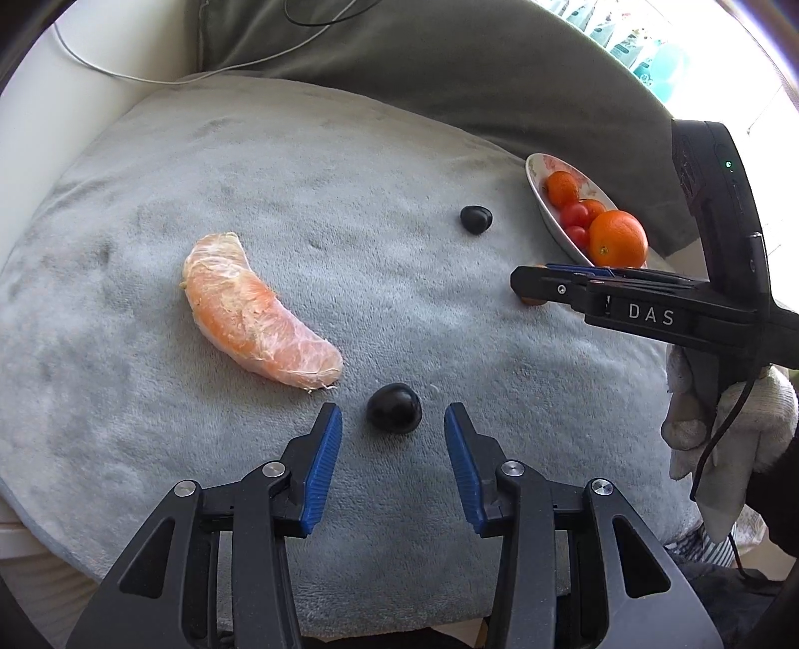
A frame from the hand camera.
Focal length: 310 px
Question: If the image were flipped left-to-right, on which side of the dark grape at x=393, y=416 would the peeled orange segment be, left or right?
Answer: right

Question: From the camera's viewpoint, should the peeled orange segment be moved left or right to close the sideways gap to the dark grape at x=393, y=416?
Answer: right

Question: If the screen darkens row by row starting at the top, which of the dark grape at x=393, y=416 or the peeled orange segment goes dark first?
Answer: the peeled orange segment

